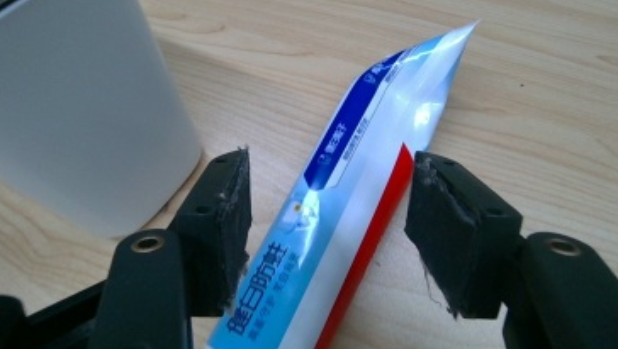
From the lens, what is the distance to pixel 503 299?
0.07 meters

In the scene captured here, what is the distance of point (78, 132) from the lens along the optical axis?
0.380ft

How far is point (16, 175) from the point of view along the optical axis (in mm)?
112

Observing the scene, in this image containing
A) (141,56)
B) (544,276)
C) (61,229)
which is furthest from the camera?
(61,229)

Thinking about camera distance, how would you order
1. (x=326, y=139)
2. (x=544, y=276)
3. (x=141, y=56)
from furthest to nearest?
1. (x=326, y=139)
2. (x=141, y=56)
3. (x=544, y=276)

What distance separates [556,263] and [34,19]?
0.410 feet

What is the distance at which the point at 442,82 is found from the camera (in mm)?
171

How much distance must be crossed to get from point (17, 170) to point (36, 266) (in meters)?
0.08

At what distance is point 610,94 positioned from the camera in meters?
0.20

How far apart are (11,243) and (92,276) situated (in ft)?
0.16

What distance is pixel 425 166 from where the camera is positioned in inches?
3.74

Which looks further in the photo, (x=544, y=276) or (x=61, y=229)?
(x=61, y=229)

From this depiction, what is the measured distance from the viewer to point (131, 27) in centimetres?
11.6

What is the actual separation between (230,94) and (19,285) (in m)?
0.14

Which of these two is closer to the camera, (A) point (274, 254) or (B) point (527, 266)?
(B) point (527, 266)

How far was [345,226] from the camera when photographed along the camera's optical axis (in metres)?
0.14

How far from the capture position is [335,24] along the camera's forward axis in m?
0.24

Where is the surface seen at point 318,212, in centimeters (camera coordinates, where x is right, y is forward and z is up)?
(0.3, 13.5, -1.4)

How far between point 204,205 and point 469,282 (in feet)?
0.18

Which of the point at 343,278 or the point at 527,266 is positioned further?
the point at 343,278

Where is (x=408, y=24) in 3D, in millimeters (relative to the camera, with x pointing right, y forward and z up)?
(63, 235, 96)

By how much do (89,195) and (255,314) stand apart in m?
0.08

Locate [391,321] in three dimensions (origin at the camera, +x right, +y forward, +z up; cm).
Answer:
(3.3, 15.0, -5.9)
